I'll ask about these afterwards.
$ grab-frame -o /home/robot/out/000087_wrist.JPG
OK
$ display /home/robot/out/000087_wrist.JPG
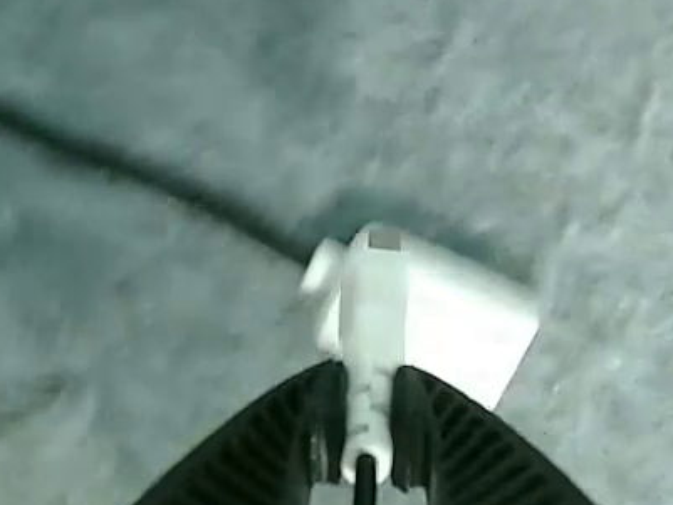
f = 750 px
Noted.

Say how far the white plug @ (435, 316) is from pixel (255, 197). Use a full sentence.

The white plug @ (435, 316) and pixel (255, 197) are 5.4cm apart.

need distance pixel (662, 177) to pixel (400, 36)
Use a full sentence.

Pixel (662, 177) and pixel (400, 36) sit about 7.3cm from each other.

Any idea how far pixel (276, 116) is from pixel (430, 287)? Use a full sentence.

In the real scene, pixel (276, 116) and pixel (430, 287) are separated by 5.6cm, point to point.

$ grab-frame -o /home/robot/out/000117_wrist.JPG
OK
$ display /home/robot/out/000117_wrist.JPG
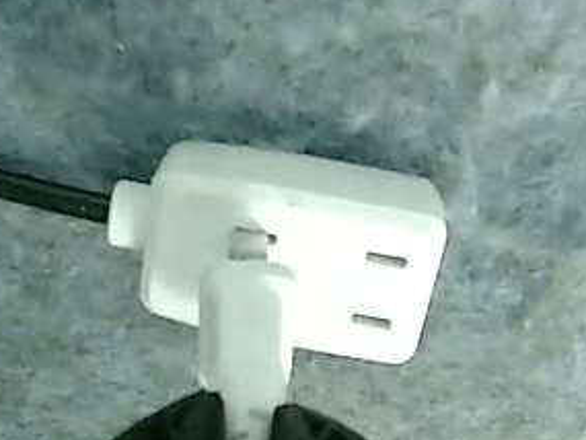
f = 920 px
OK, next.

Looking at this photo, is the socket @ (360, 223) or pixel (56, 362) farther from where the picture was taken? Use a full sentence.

Between pixel (56, 362) and the socket @ (360, 223), the one that lies farther from the camera is pixel (56, 362).

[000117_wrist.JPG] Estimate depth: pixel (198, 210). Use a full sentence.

Judging by eye, pixel (198, 210) is 15.3cm from the camera.

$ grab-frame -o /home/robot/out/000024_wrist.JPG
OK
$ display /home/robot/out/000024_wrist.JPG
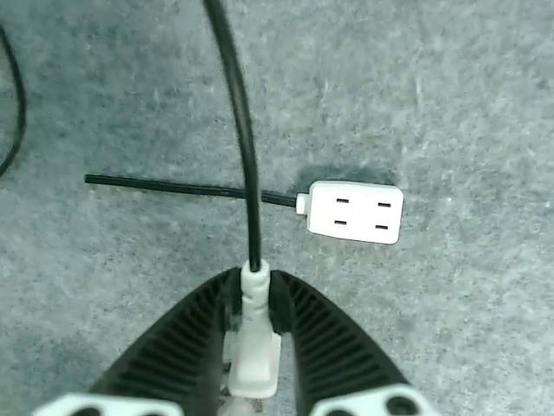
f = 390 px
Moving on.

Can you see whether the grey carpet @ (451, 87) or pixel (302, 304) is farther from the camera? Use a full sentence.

Measured from the camera, the farther of the grey carpet @ (451, 87) and pixel (302, 304) is the grey carpet @ (451, 87).

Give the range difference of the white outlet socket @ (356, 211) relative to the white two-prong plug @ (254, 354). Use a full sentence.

Relative to the white two-prong plug @ (254, 354), the white outlet socket @ (356, 211) is further back by 8.5cm.

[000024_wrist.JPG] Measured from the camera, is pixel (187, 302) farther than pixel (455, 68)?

Nope

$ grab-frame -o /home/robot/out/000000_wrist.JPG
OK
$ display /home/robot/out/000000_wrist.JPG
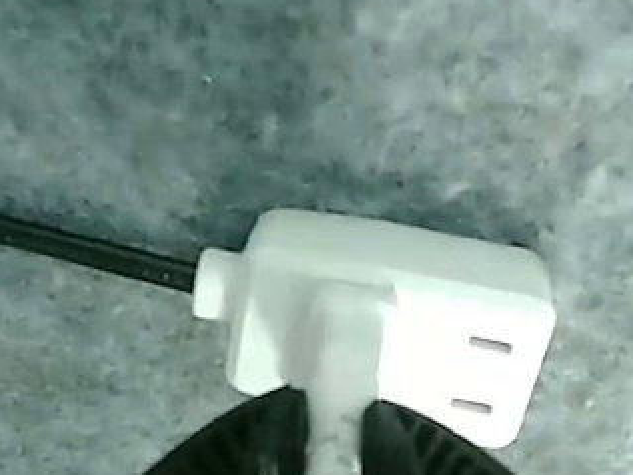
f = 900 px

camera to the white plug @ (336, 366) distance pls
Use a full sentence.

The white plug @ (336, 366) lies at roughly 13.3cm from the camera.

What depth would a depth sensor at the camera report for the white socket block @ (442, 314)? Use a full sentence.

The photo places the white socket block @ (442, 314) at a depth of 15.8cm.

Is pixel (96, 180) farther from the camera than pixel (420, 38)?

Yep

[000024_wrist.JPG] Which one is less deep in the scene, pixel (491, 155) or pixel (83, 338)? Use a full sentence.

Between pixel (491, 155) and pixel (83, 338), the one more in the foreground is pixel (491, 155).

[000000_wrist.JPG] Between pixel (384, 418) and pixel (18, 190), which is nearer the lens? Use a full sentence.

The nearer to the camera, of pixel (18, 190) and pixel (384, 418), is pixel (384, 418).

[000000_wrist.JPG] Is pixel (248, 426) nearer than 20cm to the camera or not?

Yep

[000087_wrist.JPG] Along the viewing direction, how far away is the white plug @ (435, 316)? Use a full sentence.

Looking through the camera, the white plug @ (435, 316) is about 18.7cm away.

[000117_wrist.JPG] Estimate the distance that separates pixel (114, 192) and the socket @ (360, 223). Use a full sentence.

A straight line from pixel (114, 192) to the socket @ (360, 223) would be 4.4cm long.

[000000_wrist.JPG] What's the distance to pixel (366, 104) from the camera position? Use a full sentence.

Pixel (366, 104) is at a depth of 15.6cm.

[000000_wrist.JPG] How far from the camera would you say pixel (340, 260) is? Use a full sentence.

The scene depth at pixel (340, 260) is 15.8cm.

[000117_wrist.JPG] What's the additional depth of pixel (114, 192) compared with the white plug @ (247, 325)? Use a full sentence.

Pixel (114, 192) is more remote from the camera than the white plug @ (247, 325) by 2.7cm.

